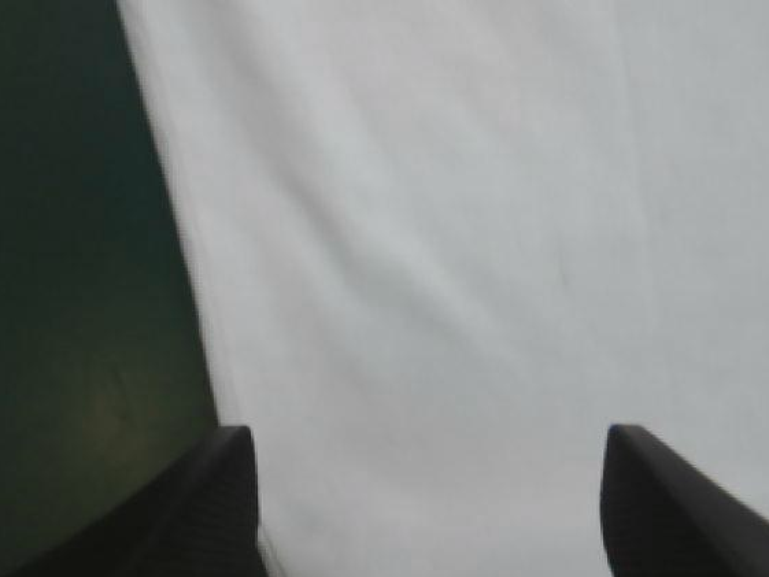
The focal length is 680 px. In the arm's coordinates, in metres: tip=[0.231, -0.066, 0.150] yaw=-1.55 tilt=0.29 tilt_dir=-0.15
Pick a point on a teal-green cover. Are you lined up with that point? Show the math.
Teal-green cover: at (77, 276)
Spot straight below the gripper: (418, 377)
Offset right in the picture ≈ -0.096 m
Offset up in the picture ≈ 0.034 m
Picture right, in the arm's axes = (cos(yaw), sin(yaw)) = (cos(-1.55), sin(-1.55)) = (0.021, -1.000)
Picture up, in the arm's axes = (-sin(yaw), cos(yaw)) = (1.000, 0.021)
Move = offset right * picture right + offset up * picture up = -0.096 * (0.021, -1.000) + 0.034 * (1.000, 0.021) = (0.032, 0.097) m
Target = tip + move = (0.231, -0.066) + (0.032, 0.097) = (0.263, 0.031) m
Length of the move = sqrt(0.032^2 + 0.097^2) = 0.102 m
Lined up (within 0.02 m)? 0.102 >= 0.02, so no
